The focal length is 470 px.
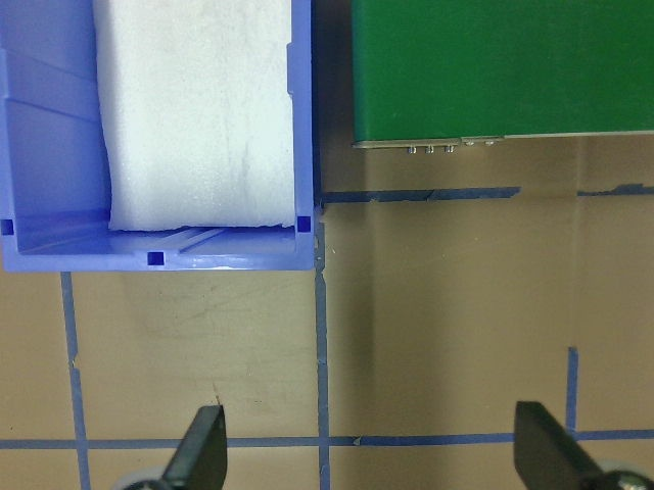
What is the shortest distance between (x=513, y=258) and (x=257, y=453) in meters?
0.312

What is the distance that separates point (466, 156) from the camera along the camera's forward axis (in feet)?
1.393

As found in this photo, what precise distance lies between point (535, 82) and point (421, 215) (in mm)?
143

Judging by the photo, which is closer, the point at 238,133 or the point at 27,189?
the point at 27,189

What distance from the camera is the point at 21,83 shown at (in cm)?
30.6

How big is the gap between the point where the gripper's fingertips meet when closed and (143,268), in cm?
19.8

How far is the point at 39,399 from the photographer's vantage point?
0.463 m

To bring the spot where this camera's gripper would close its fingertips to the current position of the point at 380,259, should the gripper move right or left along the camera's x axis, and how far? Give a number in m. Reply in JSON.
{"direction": "right", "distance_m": 0.034}

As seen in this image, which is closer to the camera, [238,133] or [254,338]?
[238,133]

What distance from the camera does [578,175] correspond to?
425 millimetres

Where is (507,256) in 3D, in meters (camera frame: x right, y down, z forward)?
(0.162, 0.012, 0.437)

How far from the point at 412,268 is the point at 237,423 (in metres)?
0.228

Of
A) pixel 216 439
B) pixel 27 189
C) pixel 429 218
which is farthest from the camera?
pixel 429 218

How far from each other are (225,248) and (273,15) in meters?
0.198

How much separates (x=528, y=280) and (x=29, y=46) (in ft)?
1.439

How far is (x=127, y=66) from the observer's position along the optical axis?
38.9cm

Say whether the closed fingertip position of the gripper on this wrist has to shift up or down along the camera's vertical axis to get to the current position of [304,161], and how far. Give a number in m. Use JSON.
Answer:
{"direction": "up", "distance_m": 0.111}

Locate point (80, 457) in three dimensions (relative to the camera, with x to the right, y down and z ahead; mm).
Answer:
(-251, 214, 471)

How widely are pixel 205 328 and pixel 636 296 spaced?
0.406m

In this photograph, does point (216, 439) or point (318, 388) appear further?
point (318, 388)

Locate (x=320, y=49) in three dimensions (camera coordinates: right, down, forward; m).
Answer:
(-0.010, -0.170, 0.413)

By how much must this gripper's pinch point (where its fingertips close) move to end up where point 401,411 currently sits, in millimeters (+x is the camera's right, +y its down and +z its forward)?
(56, 105, 299)

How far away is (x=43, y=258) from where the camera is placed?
0.306m

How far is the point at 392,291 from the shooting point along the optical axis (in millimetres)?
443

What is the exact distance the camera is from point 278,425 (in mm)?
463

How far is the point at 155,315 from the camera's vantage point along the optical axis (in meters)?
0.449

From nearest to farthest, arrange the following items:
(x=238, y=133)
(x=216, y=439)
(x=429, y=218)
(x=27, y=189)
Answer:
(x=216, y=439) < (x=27, y=189) < (x=238, y=133) < (x=429, y=218)
